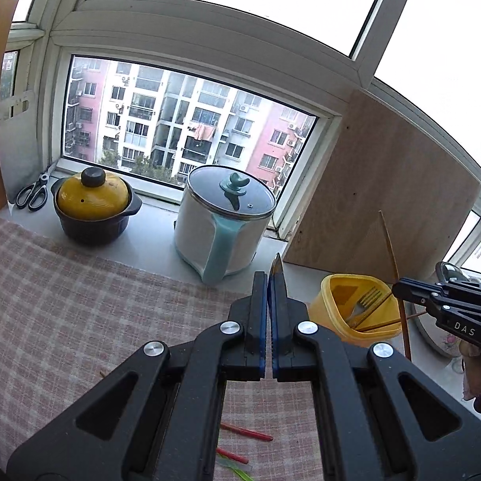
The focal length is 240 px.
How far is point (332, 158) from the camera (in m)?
0.466
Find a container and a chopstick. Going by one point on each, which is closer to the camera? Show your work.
Container: at (227, 208), depth ≈ 37.4 cm
Chopstick: at (374, 327), depth ≈ 32.7 cm
Comparison: 32.7 < 37.4
Closer: chopstick
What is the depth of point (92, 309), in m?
0.279
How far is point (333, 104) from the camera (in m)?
0.440
